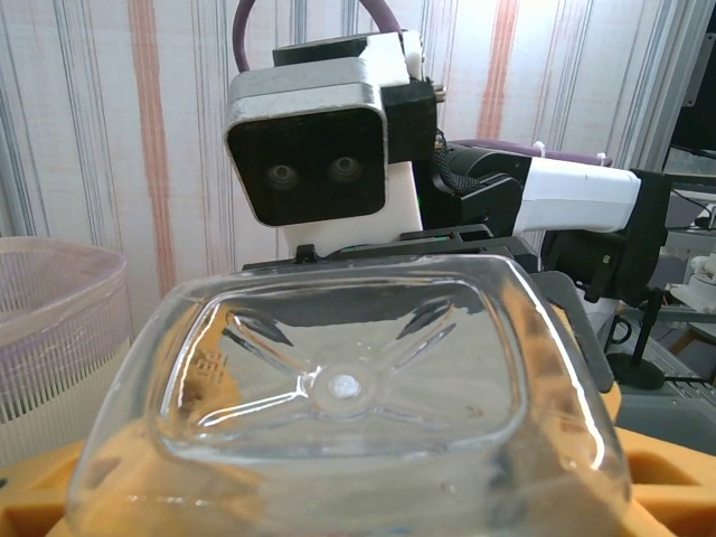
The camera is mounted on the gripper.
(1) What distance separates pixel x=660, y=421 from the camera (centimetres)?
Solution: 75.4 centimetres
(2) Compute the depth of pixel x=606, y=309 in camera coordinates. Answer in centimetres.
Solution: 42.5 centimetres
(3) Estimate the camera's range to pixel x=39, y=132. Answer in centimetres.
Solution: 67.3 centimetres
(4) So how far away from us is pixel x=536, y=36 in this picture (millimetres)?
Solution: 639 millimetres
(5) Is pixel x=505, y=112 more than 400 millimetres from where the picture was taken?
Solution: yes
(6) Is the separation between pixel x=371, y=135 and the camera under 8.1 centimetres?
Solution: no
